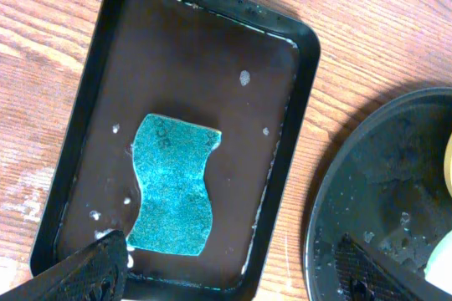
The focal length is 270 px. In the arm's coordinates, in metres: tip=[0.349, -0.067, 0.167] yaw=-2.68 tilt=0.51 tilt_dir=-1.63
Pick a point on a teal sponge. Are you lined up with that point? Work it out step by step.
Teal sponge: pixel (172, 184)
Going straight down, the gripper lands at: (183, 183)
Error right in the picture ≈ -0.010 m
Error up in the picture ≈ 0.000 m
Picture right, in the arm's axes = (cos(yaw), sin(yaw)) = (cos(-2.68), sin(-2.68)) = (-0.895, -0.445)
Picture up, in the arm's axes = (-sin(yaw), cos(yaw)) = (0.445, -0.895)
Move = error right × picture right + error up × picture up = -0.010 × (-0.895, -0.445) + 0.000 × (0.445, -0.895) = (0.009, 0.004) m
Target = tip + move = (0.349, -0.067) + (0.009, 0.004) = (0.358, -0.063) m
Distance to move = √(0.009² + 0.004²) = 0.010 m
Lined up (within 0.02 m)? 0.010 < 0.02, so yes
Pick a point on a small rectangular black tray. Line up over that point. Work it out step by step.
Small rectangular black tray: pixel (214, 50)
Going straight down, the gripper lands at: (183, 183)
Error right in the picture ≈ 0.029 m
Error up in the picture ≈ 0.128 m
Picture right, in the arm's axes = (cos(yaw), sin(yaw)) = (cos(-2.68), sin(-2.68)) = (-0.895, -0.445)
Picture up, in the arm's axes = (-sin(yaw), cos(yaw)) = (0.445, -0.895)
Move = error right × picture right + error up × picture up = 0.029 × (-0.895, -0.445) + 0.128 × (0.445, -0.895) = (0.031, -0.127) m
Target = tip + move = (0.349, -0.067) + (0.031, -0.127) = (0.380, -0.194) m
Distance to move = √(0.031² + (-0.127)²) = 0.131 m
Already lined up (within 0.02 m)? 0.131 ≥ 0.02, so no
